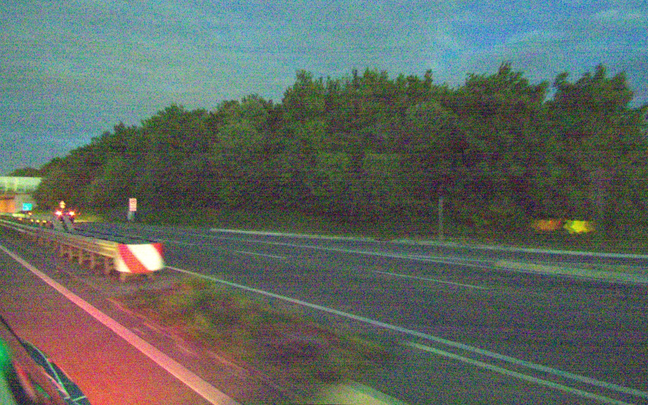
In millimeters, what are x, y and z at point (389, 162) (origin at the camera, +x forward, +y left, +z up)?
(27219, -5703, 3088)

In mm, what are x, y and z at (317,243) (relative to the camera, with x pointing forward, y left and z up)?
(16811, 98, -2054)

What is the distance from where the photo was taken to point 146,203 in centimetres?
4805

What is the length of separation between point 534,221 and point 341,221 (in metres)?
12.7

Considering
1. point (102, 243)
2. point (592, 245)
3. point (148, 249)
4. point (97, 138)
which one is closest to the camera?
point (148, 249)

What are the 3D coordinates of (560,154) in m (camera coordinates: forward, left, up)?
(21.48, -15.38, 2.89)

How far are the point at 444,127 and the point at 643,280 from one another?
16.5 m

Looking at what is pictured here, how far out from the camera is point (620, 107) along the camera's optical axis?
87.8 feet

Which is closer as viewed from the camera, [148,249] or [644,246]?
[148,249]

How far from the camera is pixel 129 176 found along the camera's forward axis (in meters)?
53.7

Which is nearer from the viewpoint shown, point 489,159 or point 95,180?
point 489,159

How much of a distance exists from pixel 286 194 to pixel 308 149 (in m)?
4.34

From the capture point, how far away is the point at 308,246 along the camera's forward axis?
14959 millimetres

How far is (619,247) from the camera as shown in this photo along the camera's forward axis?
64.7 feet

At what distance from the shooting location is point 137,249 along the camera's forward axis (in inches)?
243

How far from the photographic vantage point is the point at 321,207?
27121 millimetres

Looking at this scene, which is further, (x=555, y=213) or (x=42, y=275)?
(x=555, y=213)

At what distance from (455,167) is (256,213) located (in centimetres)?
1807

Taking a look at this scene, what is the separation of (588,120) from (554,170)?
7440mm

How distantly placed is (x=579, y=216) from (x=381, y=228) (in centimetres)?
1209

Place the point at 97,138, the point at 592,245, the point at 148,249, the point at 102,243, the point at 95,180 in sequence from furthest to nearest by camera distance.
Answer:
the point at 97,138 → the point at 95,180 → the point at 592,245 → the point at 102,243 → the point at 148,249

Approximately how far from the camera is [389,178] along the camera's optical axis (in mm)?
26752

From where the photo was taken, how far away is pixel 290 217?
2876 cm
